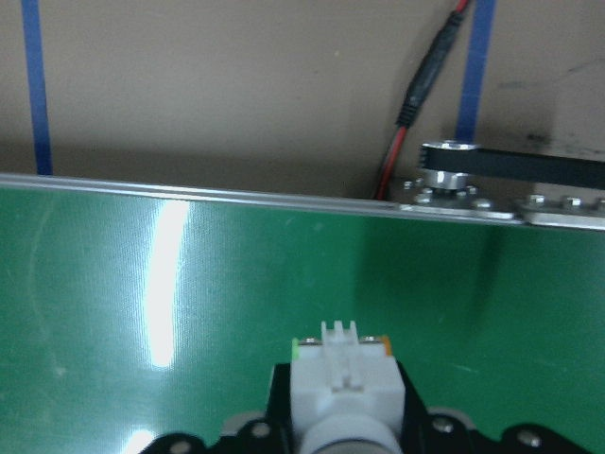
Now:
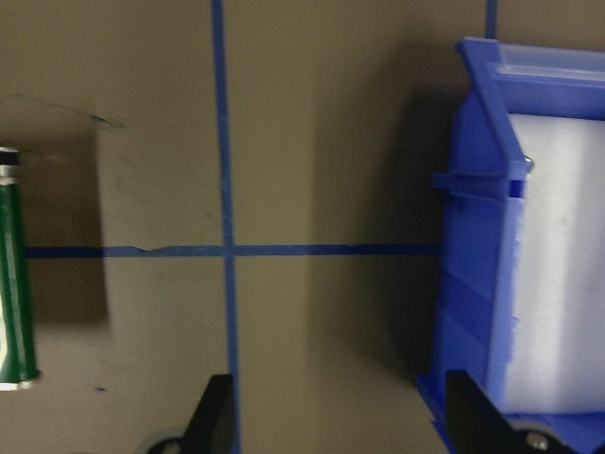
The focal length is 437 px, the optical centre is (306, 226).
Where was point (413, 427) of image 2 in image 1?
out of view
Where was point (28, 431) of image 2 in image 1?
out of view
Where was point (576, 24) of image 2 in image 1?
out of view
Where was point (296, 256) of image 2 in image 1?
out of view
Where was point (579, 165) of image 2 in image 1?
out of view
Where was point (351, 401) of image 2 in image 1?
out of view
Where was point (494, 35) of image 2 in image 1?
out of view
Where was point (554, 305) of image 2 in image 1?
out of view
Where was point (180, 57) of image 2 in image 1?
out of view
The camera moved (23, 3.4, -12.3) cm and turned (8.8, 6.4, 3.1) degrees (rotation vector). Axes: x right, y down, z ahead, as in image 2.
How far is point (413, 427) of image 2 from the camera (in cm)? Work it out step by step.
Match in image 1: out of view, so can't triangulate
Depth ≈ 44.2 cm
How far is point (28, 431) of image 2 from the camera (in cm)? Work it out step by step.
Match in image 1: out of view, so can't triangulate
Depth ≈ 43.0 cm
